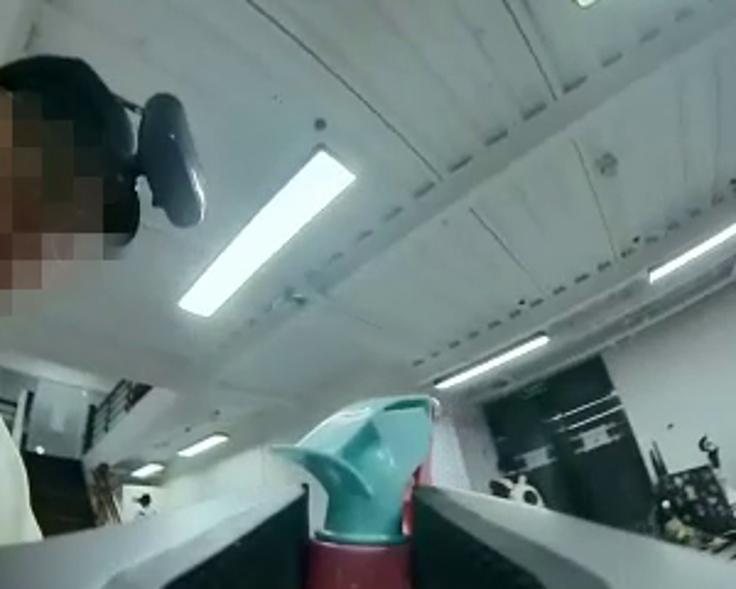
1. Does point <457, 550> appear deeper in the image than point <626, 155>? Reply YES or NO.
NO
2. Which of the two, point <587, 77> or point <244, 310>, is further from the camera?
point <244, 310>
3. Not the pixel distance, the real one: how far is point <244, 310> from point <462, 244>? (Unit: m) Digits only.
1.70
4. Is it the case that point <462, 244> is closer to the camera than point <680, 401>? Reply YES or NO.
YES
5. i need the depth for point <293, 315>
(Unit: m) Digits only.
2.65
